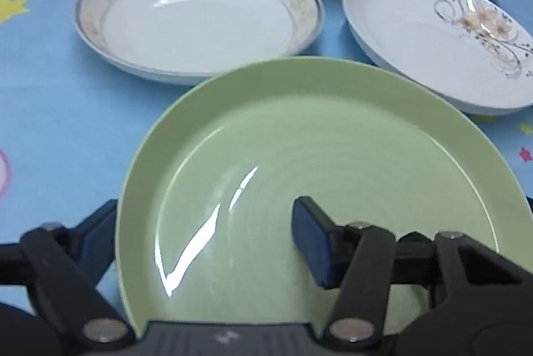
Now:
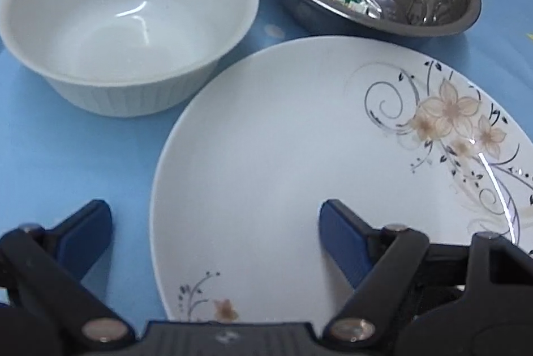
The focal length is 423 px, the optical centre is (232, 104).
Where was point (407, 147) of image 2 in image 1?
[457, 29]
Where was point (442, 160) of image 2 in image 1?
[476, 37]
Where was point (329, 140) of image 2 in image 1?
[417, 18]
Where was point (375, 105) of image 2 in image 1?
[440, 10]
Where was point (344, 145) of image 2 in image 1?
[424, 22]
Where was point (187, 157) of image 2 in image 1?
out of view
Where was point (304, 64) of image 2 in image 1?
out of view
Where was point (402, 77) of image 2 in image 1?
out of view
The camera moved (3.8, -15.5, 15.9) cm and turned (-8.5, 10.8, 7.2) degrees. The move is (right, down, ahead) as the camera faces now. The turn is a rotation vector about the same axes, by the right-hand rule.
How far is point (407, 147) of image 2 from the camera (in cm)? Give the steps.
Match in image 1: (457, 29)
Lens distortion: too large to triangulate
Depth ≈ 18.5 cm
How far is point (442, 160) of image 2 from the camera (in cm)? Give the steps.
Match in image 1: (476, 37)
Lens distortion: too large to triangulate
Depth ≈ 18.1 cm
